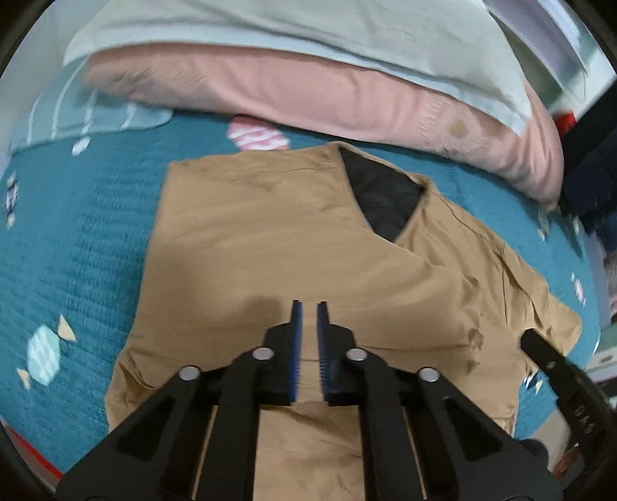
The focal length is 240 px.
Q: Depth comparison between the point at (364, 202) and the point at (454, 337): which is farther? Answer in JSON.
A: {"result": "point at (364, 202)"}
Q: How far would I have to move to get from the tan shirt at pixel (278, 239) to the point at (496, 130) in a straight line (centimetres)? Answer in JSON.
A: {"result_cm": 37.4}
Q: When you look at this photo, can you tell me which of the two, the tan shirt at pixel (278, 239) or the pink pillow at pixel (308, 89), is positioned farther away from the camera that took it? Answer in JSON.
A: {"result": "pink pillow"}
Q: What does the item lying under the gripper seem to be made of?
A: It seems to be made of soft fabric.
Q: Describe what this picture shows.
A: A black two-fingered gripper is held over a tan garment spread on a blue patterned bed cover, with pillows along the far side.
Q: Estimate how far from the lens the point at (496, 130) is. [centimetres] Answer in JSON.
A: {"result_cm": 25.1}
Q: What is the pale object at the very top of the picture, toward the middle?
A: It looks like a white pillow.
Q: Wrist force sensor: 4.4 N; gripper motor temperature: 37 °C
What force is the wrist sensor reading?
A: The wrist force sensor reads 4.4 N.
